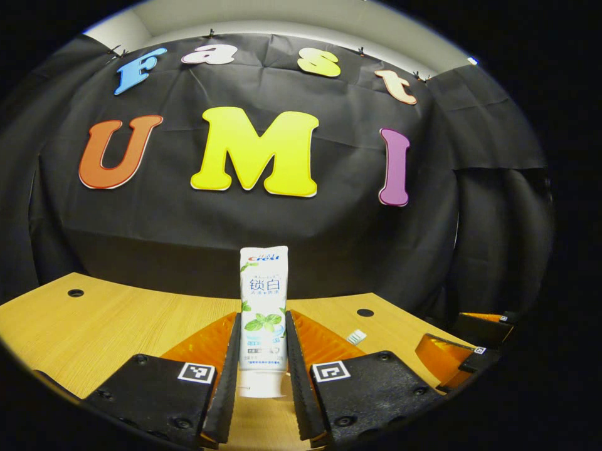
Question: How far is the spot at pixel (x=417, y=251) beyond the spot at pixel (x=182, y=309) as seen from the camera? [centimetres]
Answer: 23.7 cm.

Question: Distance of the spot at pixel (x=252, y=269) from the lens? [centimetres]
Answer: 13.1 cm.

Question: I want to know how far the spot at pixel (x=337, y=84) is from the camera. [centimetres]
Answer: 57.7 cm.

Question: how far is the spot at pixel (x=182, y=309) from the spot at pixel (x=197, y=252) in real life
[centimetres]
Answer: 17.2 cm.

